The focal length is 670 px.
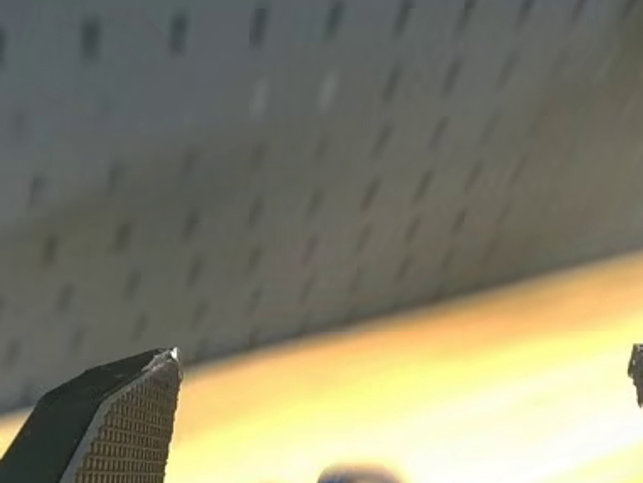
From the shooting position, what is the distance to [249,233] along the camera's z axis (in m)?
0.25

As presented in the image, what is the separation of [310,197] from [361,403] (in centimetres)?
9.4

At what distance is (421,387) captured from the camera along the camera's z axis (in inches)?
11.35

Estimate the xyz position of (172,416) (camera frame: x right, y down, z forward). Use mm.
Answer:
(-23, 27, 101)

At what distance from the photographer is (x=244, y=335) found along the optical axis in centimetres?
29.0

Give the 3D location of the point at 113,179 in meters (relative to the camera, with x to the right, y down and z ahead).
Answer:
(-0.065, -0.019, 0.216)

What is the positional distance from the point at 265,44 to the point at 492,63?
0.08 meters

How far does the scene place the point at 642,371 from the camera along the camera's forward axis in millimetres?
100

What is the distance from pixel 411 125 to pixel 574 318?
147 millimetres

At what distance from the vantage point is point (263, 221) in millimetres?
249

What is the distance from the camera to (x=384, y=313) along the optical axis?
1.025ft

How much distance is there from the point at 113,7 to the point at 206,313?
0.13 metres

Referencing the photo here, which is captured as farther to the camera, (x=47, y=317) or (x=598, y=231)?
(x=598, y=231)

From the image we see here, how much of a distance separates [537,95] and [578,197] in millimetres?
73

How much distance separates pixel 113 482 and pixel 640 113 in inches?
10.70

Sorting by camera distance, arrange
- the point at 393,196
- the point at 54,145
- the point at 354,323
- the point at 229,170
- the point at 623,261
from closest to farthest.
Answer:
the point at 54,145
the point at 229,170
the point at 393,196
the point at 354,323
the point at 623,261

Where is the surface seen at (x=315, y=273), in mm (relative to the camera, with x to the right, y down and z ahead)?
(-2, 14, 279)

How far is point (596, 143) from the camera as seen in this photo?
28.3 cm

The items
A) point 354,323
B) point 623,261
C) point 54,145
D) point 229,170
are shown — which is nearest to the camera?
point 54,145

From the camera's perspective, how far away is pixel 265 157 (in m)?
0.23

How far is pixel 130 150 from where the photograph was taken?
8.29 inches

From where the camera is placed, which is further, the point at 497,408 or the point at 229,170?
the point at 497,408

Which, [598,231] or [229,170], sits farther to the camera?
[598,231]
